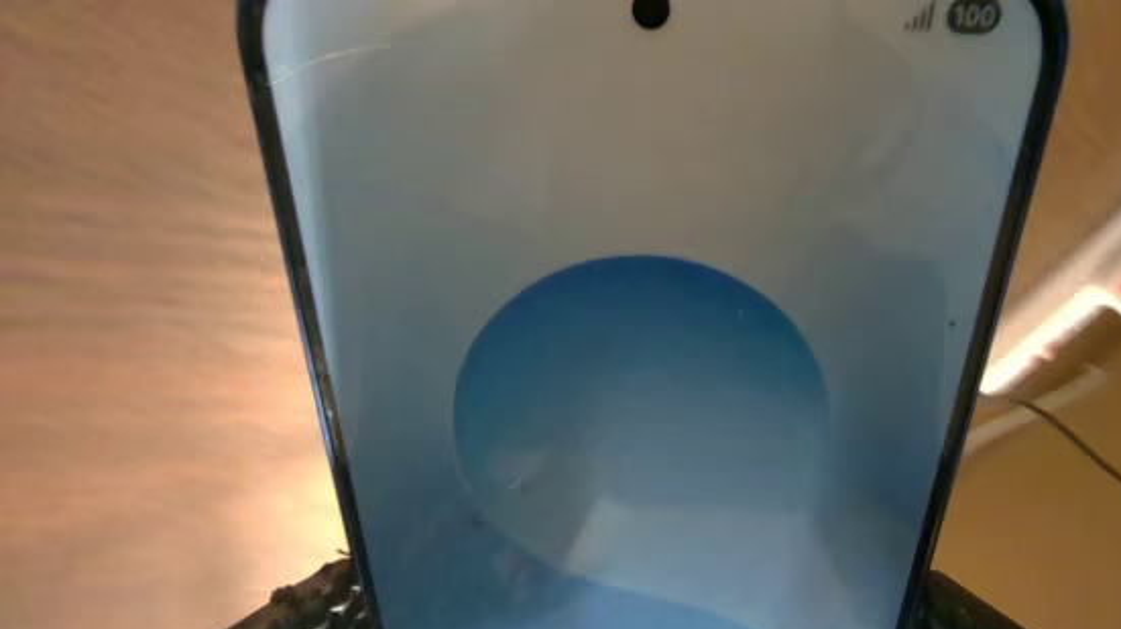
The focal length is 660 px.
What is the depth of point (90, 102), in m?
0.118
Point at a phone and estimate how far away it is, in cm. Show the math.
Position in the image: (654, 210)
Edges: (312, 366), (981, 366)
Apparent size = 981 - 312 = 669 px
True size ≈ 7.6 cm
Distance from the camera = focal length * true size / apparent size = 660 * 7.6 / 669 = 7.5 cm
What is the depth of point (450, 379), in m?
0.075
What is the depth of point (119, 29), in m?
0.112
